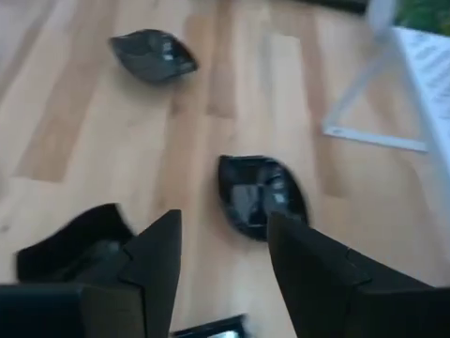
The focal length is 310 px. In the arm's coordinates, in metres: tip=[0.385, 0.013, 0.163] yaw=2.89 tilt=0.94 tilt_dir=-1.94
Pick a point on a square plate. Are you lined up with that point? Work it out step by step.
Square plate: pixel (74, 254)
Where the gripper would land if lowered vertically: (174, 304)
Offset right in the picture ≈ -0.086 m
Offset up in the picture ≈ 0.034 m
Picture right, in the arm's axes = (cos(yaw), sin(yaw)) = (cos(2.89), sin(2.89)) = (-0.969, 0.249)
Picture up, in the arm's axes = (-sin(yaw), cos(yaw)) = (-0.249, -0.969)
Move = offset right × picture right + offset up × picture up = -0.086 × (-0.969, 0.249) + 0.034 × (-0.249, -0.969) = (0.075, -0.054) m
New position = tip + move = (0.385, 0.013) + (0.075, -0.054) = (0.460, -0.041) m
Distance to move = √(0.075² + (-0.054)²) = 0.092 m
Lined up (within 0.02 m)? 0.092 ≥ 0.02, so no
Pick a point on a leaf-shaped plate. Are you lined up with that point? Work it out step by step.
Leaf-shaped plate: pixel (262, 192)
Where the gripper would land if lowered vertically: (174, 304)
Offset right in the picture ≈ 0.077 m
Offset up in the picture ≈ 0.098 m
Picture right, in the arm's axes = (cos(yaw), sin(yaw)) = (cos(2.89), sin(2.89)) = (-0.969, 0.249)
Picture up, in the arm's axes = (-sin(yaw), cos(yaw)) = (-0.249, -0.969)
Move = offset right × picture right + offset up × picture up = 0.077 × (-0.969, 0.249) + 0.098 × (-0.249, -0.969) = (-0.099, -0.076) m
New position = tip + move = (0.385, 0.013) + (-0.099, -0.076) = (0.286, -0.063) m
Distance to move = √((-0.099)² + (-0.076)²) = 0.125 m
Lined up (within 0.02 m)? 0.125 ≥ 0.02, so no
